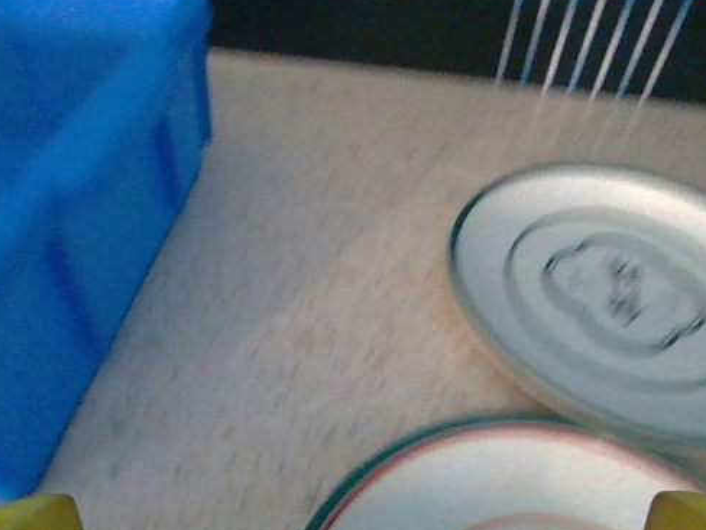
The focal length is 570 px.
Moving the white plate @ [628, 300] over to the bin @ [19, 222] requires a horizontal shift in the frame to the left.
the bin @ [19, 222] is the destination; in depth from the camera, the white plate @ [628, 300] goes closer
best vertical move in the frame to get away from the bin @ [19, 222]: down
